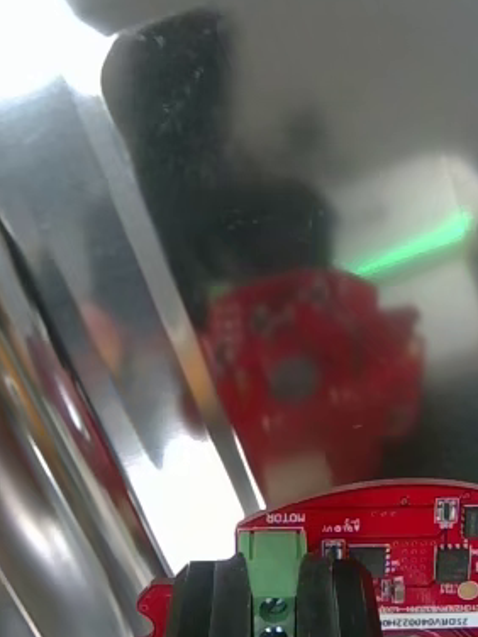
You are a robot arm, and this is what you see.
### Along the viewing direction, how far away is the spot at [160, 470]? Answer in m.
0.162 m

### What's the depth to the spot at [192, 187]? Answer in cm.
13.6 cm

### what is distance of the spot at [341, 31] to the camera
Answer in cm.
12.6 cm

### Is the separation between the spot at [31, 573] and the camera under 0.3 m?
Yes

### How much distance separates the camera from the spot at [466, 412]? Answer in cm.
16.2 cm

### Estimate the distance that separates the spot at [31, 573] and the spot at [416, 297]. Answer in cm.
11.3 cm

